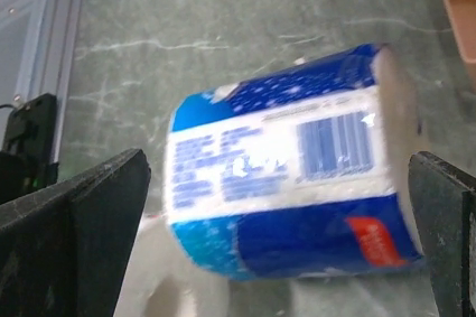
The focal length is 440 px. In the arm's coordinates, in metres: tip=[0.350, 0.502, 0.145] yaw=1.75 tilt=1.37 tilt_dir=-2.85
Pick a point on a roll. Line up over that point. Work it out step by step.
Roll: at (288, 160)
Spot straight below the gripper: (318, 175)
Offset right in the image ≈ -0.013 m
Offset up in the image ≈ 0.007 m
Image right, in the arm's axes = (cos(yaw), sin(yaw)) = (cos(1.75), sin(1.75)) = (-0.178, 0.984)
Image up, in the arm's axes = (-sin(yaw), cos(yaw)) = (-0.984, -0.178)
Move = offset right * image right + offset up * image up = -0.013 * (-0.178, 0.984) + 0.007 * (-0.984, -0.178) = (-0.005, -0.014) m
Target = tip + move = (0.350, 0.502) + (-0.005, -0.014) = (0.345, 0.488) m
Distance to move = sqrt((-0.005)^2 + (-0.014)^2) = 0.015 m
Lined up already (within 0.02 m)? 0.015 < 0.02, so yes
